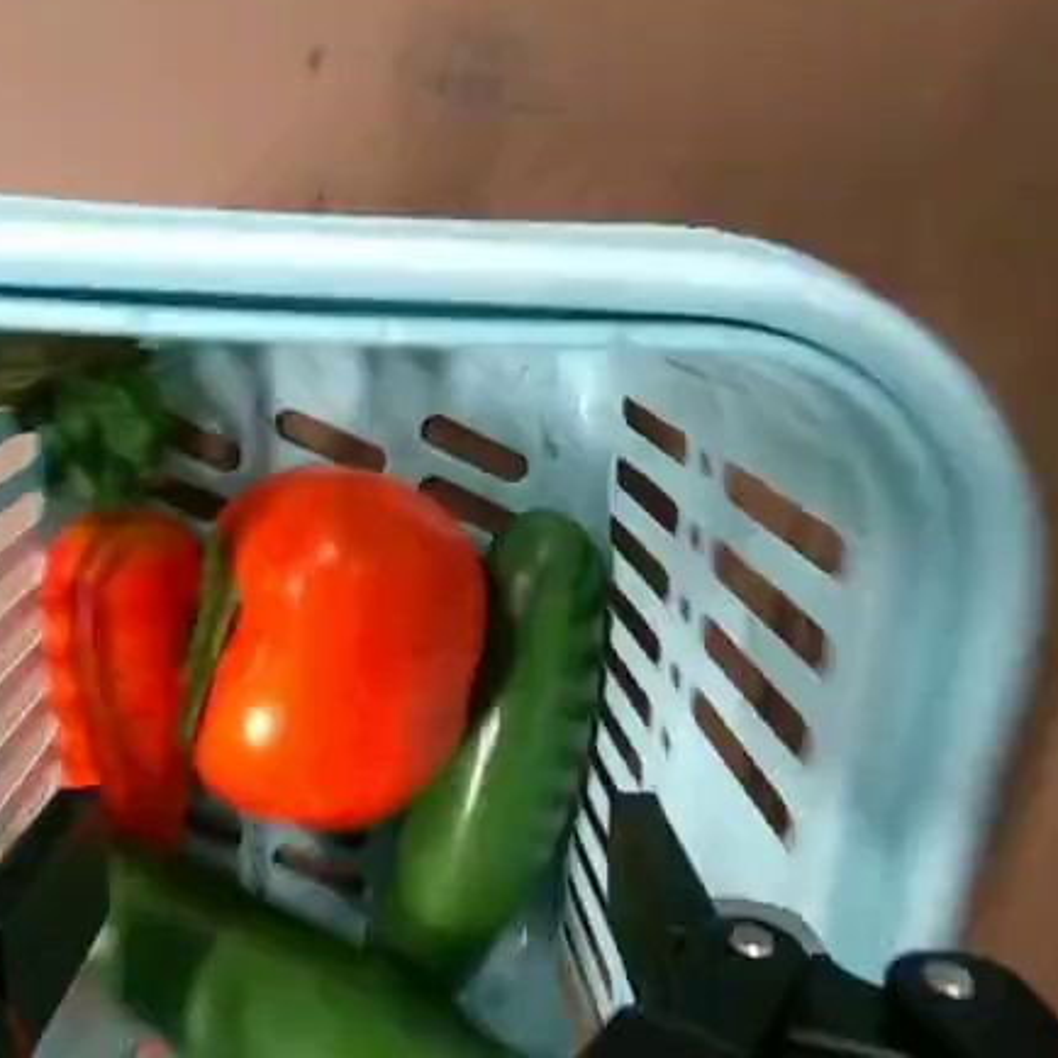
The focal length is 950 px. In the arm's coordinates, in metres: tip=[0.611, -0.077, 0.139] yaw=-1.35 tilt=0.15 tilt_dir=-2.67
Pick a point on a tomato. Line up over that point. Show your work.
Tomato: at (337, 644)
Spot straight below the gripper: (367, 671)
Gap right in the picture: about -0.006 m
Gap up in the picture: about 0.008 m
Picture right, in the arm's axes = (cos(yaw), sin(yaw)) = (cos(-1.35), sin(-1.35)) = (0.219, -0.976)
Picture up, in the arm's axes = (-sin(yaw), cos(yaw)) = (0.976, 0.219)
Move = gap right * picture right + gap up * picture up = -0.006 * (0.219, -0.976) + 0.008 * (0.976, 0.219) = (0.006, 0.008) m
Target = tip + move = (0.611, -0.077) + (0.006, 0.008) = (0.617, -0.069) m
Length of the move = sqrt(0.006^2 + 0.008^2) = 0.010 m
Lined up already (within 0.02 m)? 0.010 < 0.02, so yes
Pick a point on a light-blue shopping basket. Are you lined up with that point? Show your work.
Light-blue shopping basket: at (362, 257)
Spot straight below the gripper: (367, 671)
Gap right in the picture: about 0.002 m
Gap up in the picture: about 0.090 m
Picture right, in the arm's axes = (cos(yaw), sin(yaw)) = (cos(-1.35), sin(-1.35)) = (0.219, -0.976)
Picture up, in the arm's axes = (-sin(yaw), cos(yaw)) = (0.976, 0.219)
Move = gap right * picture right + gap up * picture up = 0.002 * (0.219, -0.976) + 0.090 * (0.976, 0.219) = (0.088, 0.018) m
Target = tip + move = (0.611, -0.077) + (0.088, 0.018) = (0.699, -0.059) m
Length of the move = sqrt(0.088^2 + 0.018^2) = 0.090 m
Lined up (within 0.02 m)? 0.090 >= 0.02, so no
